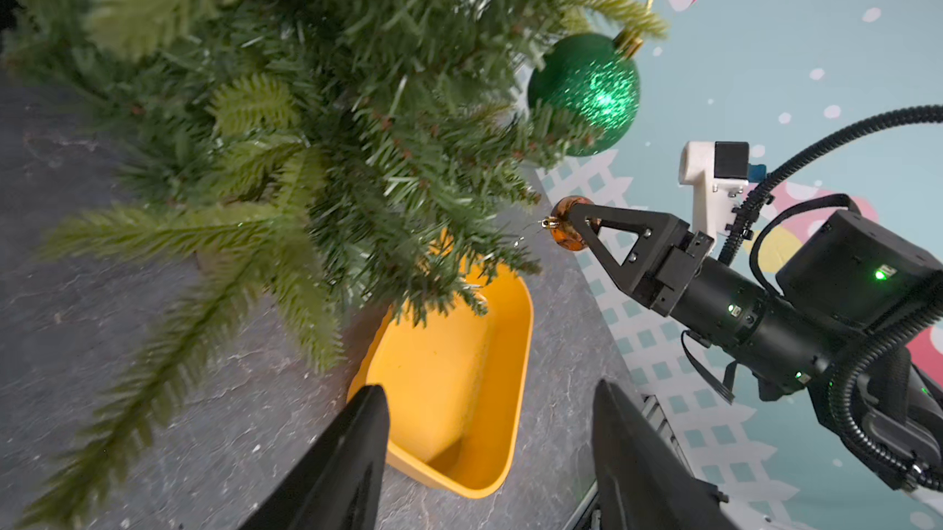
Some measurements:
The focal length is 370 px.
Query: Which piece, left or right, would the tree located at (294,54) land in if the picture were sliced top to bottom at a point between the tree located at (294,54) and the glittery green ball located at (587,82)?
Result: left
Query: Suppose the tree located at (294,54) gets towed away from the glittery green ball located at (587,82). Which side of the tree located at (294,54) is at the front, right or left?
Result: left
